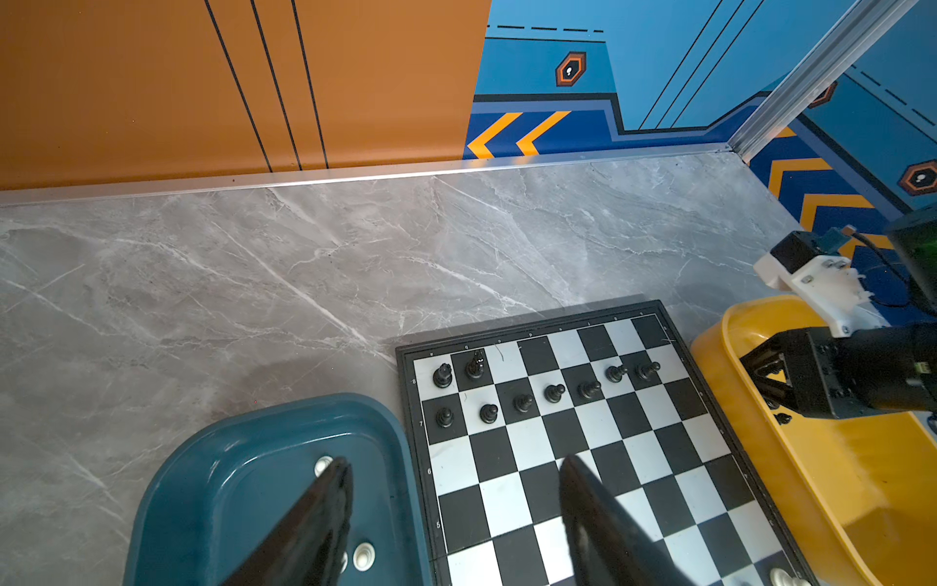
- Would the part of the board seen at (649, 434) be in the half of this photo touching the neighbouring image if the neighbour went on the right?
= yes
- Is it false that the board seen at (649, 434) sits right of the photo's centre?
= no
